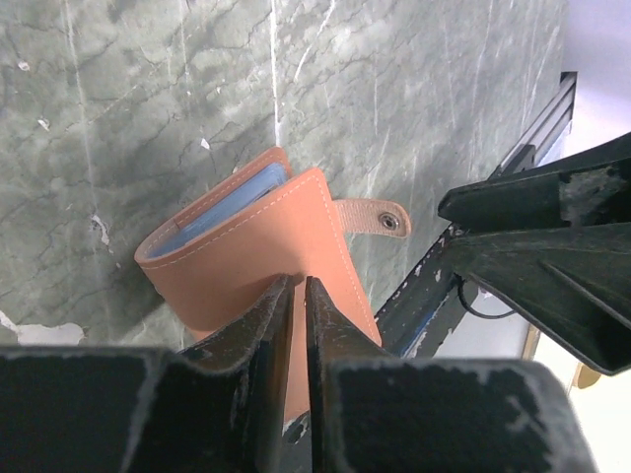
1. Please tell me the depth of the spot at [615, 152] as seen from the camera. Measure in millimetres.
From the viewpoint of this photo, the spot at [615, 152] is 152 mm away.
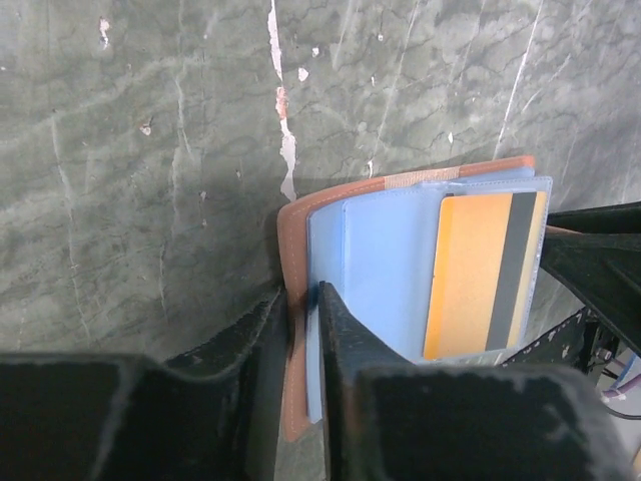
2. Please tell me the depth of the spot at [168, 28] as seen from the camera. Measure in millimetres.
From the viewpoint of this photo, the spot at [168, 28] is 106 mm away.
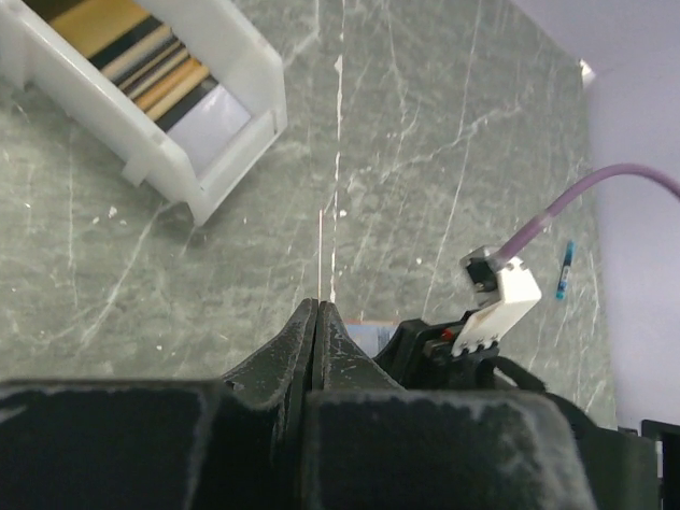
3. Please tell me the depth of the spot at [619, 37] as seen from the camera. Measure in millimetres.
From the viewpoint of this photo, the spot at [619, 37] is 801 mm away.
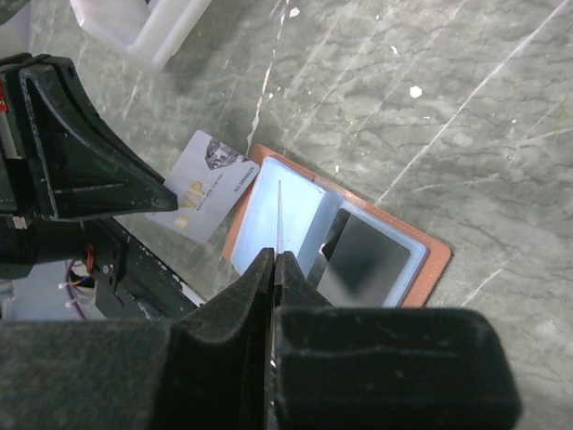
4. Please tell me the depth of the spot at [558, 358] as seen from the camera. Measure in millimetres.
From the viewpoint of this photo, the spot at [558, 358] is 179 mm away.
